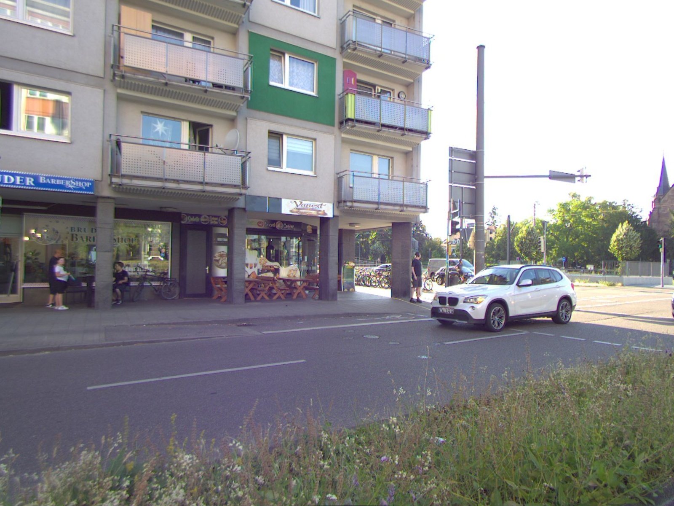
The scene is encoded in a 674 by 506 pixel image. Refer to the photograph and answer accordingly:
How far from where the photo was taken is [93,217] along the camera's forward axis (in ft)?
39.2

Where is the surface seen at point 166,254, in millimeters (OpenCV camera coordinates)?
(-6209, 50, 15370)

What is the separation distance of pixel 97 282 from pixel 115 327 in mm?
3498

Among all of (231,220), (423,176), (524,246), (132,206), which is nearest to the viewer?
(231,220)

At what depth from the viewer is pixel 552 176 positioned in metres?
22.1

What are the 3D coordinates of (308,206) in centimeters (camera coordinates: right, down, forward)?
(-104, -161, 1502)

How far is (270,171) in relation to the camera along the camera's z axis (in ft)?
46.9

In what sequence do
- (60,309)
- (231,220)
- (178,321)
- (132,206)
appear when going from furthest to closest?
1. (132,206)
2. (231,220)
3. (60,309)
4. (178,321)

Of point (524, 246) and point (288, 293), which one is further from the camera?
point (524, 246)

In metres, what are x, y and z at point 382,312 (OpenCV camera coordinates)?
(1.44, 1.78, 12.90)

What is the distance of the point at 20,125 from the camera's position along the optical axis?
37.2 feet

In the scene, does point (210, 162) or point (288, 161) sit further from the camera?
point (288, 161)

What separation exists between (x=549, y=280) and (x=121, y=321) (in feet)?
35.1

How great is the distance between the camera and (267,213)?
642 inches

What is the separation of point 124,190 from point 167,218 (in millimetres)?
3246

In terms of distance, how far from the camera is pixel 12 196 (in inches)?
513

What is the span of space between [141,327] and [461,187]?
15452 millimetres

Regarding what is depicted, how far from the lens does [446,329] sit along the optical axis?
9.32 m

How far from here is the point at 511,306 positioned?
9865 millimetres

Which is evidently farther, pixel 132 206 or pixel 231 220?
pixel 132 206

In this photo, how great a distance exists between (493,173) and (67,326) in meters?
18.1

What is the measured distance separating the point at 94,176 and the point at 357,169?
325 inches

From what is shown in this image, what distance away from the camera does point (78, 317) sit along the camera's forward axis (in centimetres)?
1003
